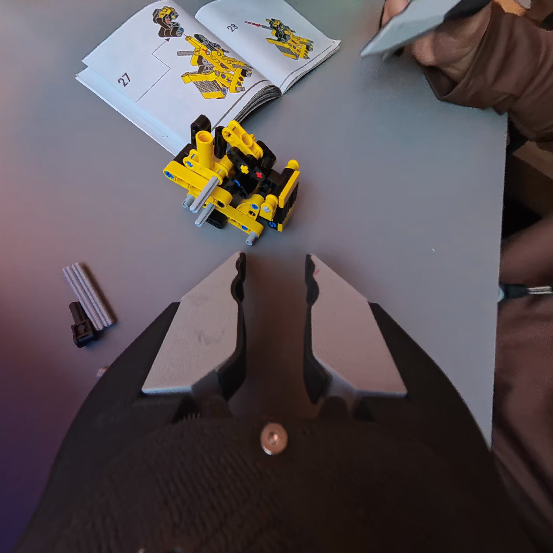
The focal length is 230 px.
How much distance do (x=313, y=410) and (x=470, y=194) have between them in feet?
0.896

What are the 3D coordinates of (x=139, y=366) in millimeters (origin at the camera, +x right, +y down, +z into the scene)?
(-40, 27, 69)

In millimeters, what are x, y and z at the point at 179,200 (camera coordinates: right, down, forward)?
(-65, -51, 157)

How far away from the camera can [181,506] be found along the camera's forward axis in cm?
4.1

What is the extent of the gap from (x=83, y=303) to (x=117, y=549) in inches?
4.64

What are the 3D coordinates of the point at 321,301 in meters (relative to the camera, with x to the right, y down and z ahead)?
(0.018, 0.010, 0.094)

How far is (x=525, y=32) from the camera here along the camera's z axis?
0.855ft

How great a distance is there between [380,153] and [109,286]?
9.97 inches

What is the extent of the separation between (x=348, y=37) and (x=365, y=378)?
0.373 metres

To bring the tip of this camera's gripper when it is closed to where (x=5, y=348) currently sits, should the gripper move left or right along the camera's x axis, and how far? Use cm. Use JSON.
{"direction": "left", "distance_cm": 12.9}

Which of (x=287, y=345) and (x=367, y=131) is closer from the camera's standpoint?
(x=287, y=345)

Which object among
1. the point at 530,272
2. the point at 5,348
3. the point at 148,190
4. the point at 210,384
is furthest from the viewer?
the point at 530,272

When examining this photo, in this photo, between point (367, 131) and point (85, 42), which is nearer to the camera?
point (85, 42)

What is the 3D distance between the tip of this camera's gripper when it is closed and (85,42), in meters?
0.212

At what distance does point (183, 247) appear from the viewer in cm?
14.9

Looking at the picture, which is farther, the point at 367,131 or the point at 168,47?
the point at 367,131

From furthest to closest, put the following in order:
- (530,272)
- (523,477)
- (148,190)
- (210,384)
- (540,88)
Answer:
(540,88), (530,272), (523,477), (148,190), (210,384)

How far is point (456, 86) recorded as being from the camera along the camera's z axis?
28.8 cm

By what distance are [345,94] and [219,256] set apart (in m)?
0.223

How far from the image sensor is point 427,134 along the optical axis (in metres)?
0.259

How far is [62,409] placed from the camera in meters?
0.111

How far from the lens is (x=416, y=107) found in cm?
26.8

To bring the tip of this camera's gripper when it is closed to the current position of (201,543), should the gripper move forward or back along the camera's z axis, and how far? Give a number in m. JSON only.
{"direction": "back", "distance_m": 0.115}

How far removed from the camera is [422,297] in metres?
0.191

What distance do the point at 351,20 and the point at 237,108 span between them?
24.8cm

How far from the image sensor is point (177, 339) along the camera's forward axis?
0.254 feet

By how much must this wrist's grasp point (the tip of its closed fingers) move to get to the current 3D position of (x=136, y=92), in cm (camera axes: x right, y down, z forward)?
(-9.6, -11.3, 0.8)
